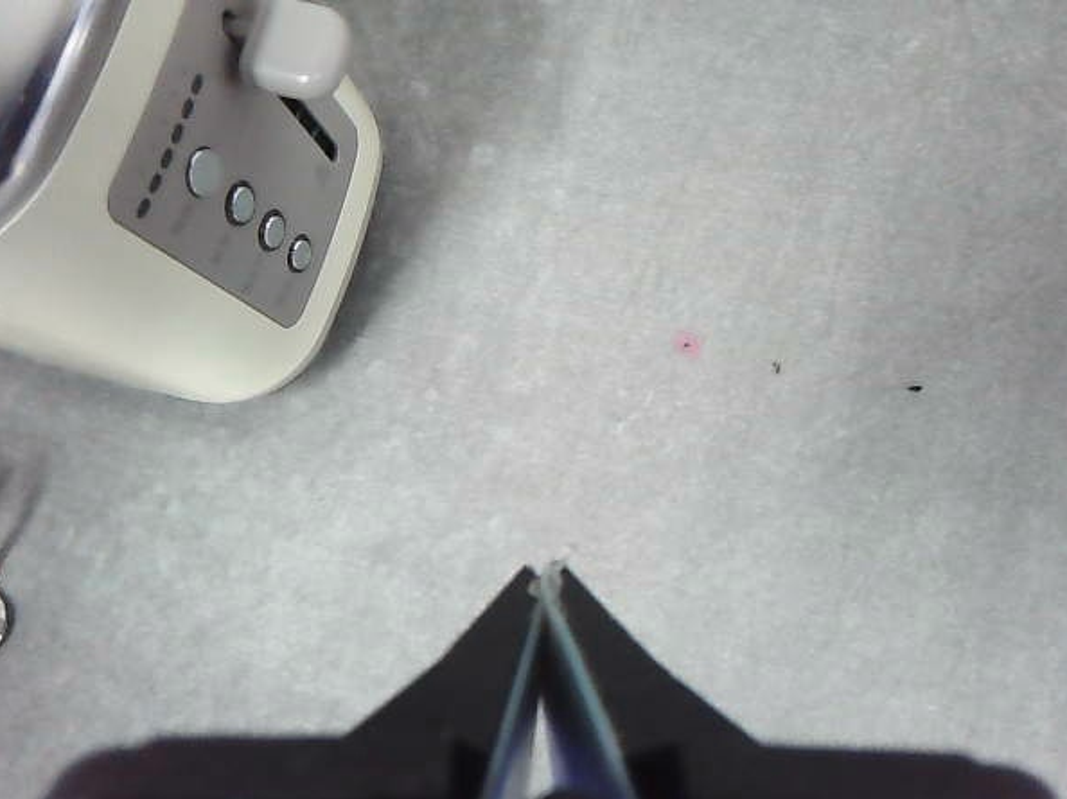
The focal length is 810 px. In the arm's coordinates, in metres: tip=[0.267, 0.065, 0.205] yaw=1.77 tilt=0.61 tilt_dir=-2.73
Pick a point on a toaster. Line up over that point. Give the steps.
Toaster: at (166, 232)
Where the gripper would land: (617, 600)
Error right in the picture ~ -0.119 m
Error up in the picture ~ 0.097 m
Picture right, in the arm's axes = (cos(yaw), sin(yaw)) = (cos(1.77), sin(1.77)) = (-0.198, 0.980)
Picture up, in the arm's axes = (-sin(yaw), cos(yaw)) = (-0.980, -0.198)
Move = error right * picture right + error up * picture up = -0.119 * (-0.198, 0.980) + 0.097 * (-0.980, -0.198) = (-0.071, -0.136) m
New position = tip + move = (0.267, 0.065) + (-0.071, -0.136) = (0.196, -0.071) m
Length of the move = sqrt((-0.071)**2 + (-0.136)**2) = 0.153 m
Lined up before the move (within 0.02 m)? 0.153 >= 0.02, so no
